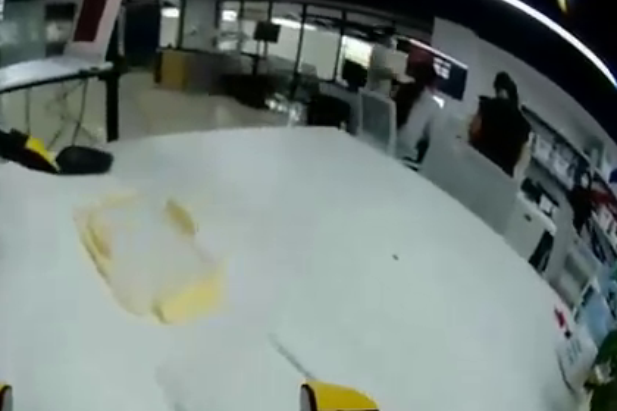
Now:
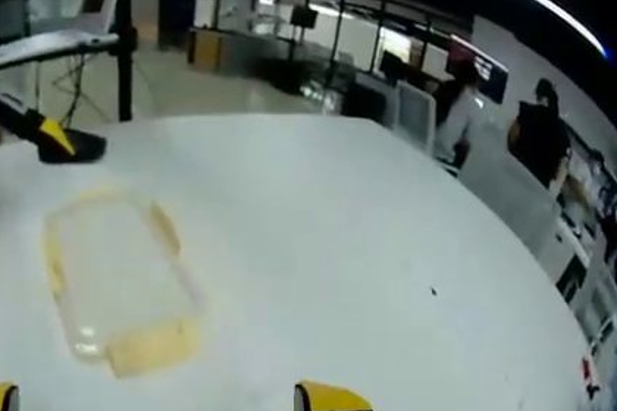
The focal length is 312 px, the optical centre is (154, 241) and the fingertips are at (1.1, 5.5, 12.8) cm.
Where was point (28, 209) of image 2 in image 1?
[53, 216]
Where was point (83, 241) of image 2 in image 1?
[114, 233]
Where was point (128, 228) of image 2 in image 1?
[151, 220]
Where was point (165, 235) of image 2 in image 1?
[181, 223]
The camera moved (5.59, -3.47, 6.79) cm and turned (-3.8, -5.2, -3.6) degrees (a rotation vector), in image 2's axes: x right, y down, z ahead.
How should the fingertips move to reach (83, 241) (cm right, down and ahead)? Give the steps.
Same point in image 1: (114, 233)
Lens distortion: small
Without the rotation = (114, 233) rotated by (3.8, 5.2, 3.6) degrees = (144, 211)
Shift in x = 144 - 83 = 61 px
Pixels from centre = 144 - 154 = -10 px
Depth = (focal length * move right - pixels from centre * move ahead) / shift = (312 * 5.59 - (-10) * 6.79) / 61 = (1744.08 - (-67.9)) / 61 = 1811.98 / 61 = 29.7 cm
Right of the camera = (x - centre x) * depth / focal length = (83 - 154) * 29.7 / 312 = -6.8 cm
Down from the camera = (y - centre y) * depth / focal length = (241 - 241) * 29.7 / 312 = 0.0 cm
From the fingertips = (right, down, depth) - fingertips = (-6.8, 0.0, 29.7) - (1.1, 5.5, 12.8) = (-7.9, -5.5, 16.9) cm
Is that point where the fingertips would close? no
